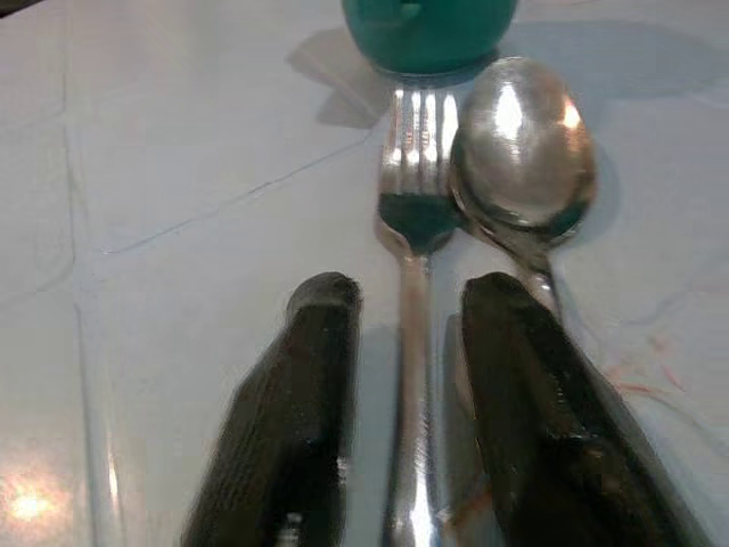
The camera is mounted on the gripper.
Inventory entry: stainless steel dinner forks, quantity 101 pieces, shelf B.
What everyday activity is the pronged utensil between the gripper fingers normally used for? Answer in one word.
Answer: Eating
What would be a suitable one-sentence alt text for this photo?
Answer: Two dark gripper fingers reach toward a metal fork and spoon on a pale surface, with a green object behind them.
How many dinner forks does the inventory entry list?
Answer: 101 pieces
What's the as-the-crow-flies distance from the spoon at <526, 171> to the spot at <79, 437>? No need to be exact.
Answer: about 13 centimetres
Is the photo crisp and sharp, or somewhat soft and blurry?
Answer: Somewhat soft and blurry
